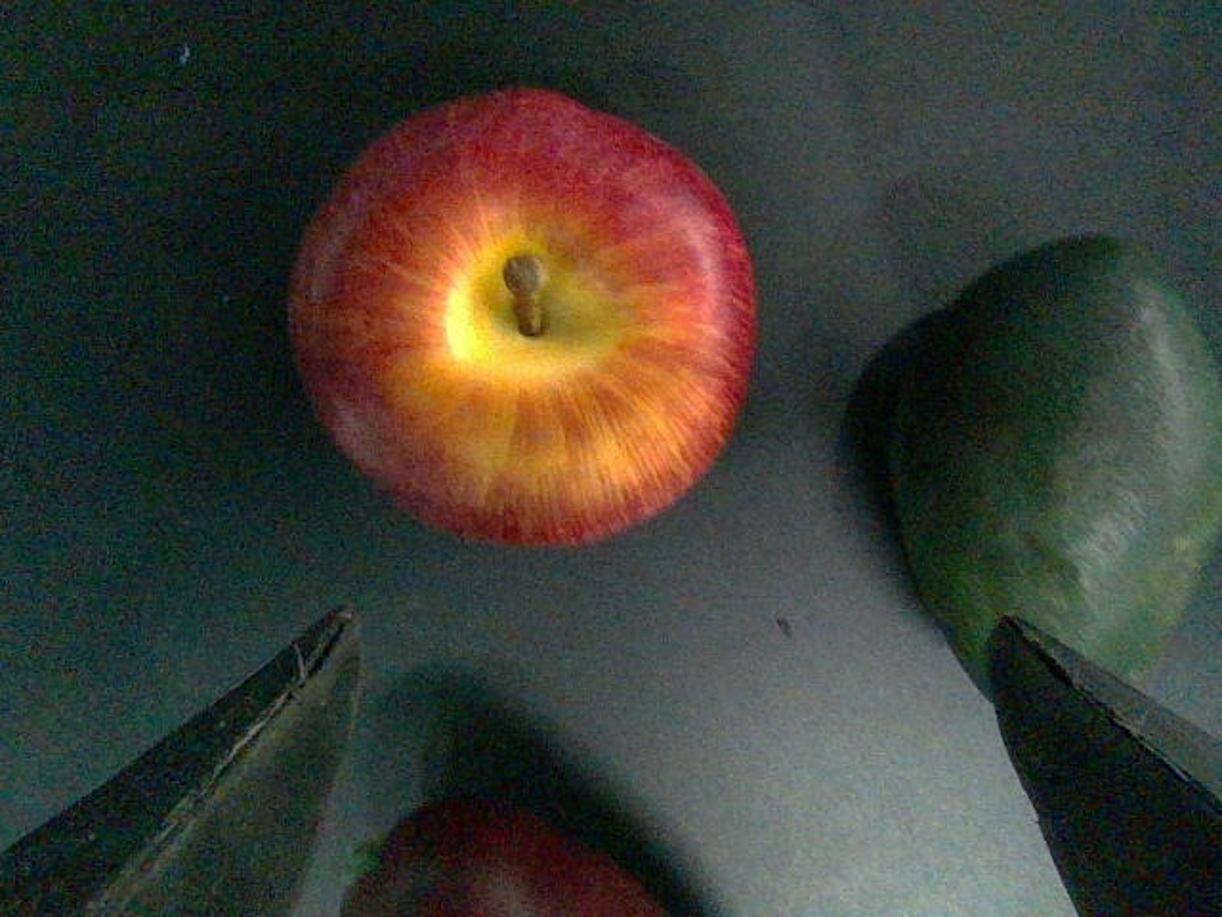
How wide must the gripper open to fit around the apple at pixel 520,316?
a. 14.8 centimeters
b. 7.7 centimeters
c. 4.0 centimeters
b

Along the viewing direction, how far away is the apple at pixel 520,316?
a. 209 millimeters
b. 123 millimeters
b

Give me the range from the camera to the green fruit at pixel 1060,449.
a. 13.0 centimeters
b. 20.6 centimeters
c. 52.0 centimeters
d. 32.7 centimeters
a

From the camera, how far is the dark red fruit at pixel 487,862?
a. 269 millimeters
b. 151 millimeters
b

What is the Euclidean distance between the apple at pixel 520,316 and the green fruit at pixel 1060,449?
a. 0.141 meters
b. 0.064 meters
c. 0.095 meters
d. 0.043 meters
c

